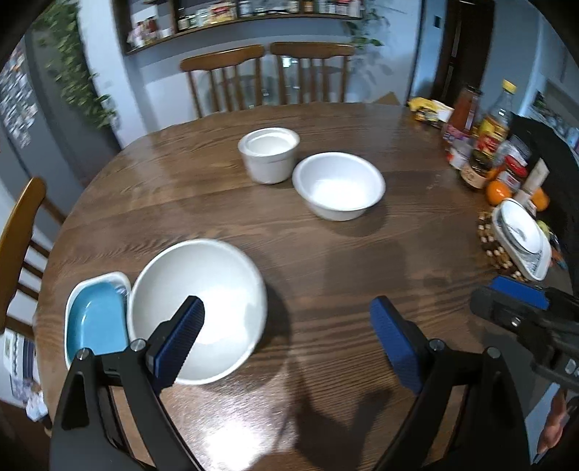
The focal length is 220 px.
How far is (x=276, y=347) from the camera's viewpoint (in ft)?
0.669

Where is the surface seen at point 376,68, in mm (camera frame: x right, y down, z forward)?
(558, -1070, 1057)

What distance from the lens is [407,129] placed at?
458mm

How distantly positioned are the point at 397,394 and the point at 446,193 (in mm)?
332

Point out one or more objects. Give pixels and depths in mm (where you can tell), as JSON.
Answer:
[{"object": "large white bowl", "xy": [231, 303], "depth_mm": 219}, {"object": "rounded white bowl", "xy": [338, 185], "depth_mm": 324}, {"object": "blue oblong dish", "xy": [94, 320]}, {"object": "straight-walled white pot", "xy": [270, 154]}, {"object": "round wooden table", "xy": [325, 262], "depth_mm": 259}]

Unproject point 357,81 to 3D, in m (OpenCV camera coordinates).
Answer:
(0.438, -0.992, 1.139)

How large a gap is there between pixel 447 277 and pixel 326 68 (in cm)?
129.5

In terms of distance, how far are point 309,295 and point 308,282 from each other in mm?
16

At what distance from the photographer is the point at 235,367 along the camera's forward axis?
144mm

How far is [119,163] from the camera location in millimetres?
437

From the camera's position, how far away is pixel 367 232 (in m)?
0.282

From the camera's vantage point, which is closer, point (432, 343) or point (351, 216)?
point (432, 343)

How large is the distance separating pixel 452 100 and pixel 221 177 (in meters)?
3.611

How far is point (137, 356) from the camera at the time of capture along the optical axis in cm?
6.0

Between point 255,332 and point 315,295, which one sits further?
point 315,295

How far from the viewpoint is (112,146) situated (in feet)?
3.285

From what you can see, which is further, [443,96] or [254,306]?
[443,96]

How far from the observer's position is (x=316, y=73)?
98.7cm
